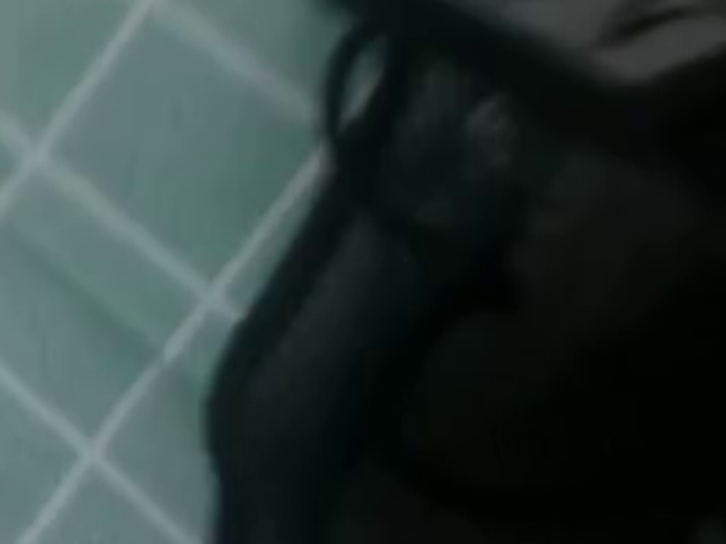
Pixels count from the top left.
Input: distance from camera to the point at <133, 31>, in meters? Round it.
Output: 0.34 m
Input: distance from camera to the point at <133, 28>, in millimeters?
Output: 337 mm
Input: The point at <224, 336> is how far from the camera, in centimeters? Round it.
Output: 32 cm
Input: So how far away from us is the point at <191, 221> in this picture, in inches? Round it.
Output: 13 in
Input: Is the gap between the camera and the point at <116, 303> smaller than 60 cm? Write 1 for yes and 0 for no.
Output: 1
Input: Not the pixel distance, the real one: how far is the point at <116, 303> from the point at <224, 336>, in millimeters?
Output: 25 mm
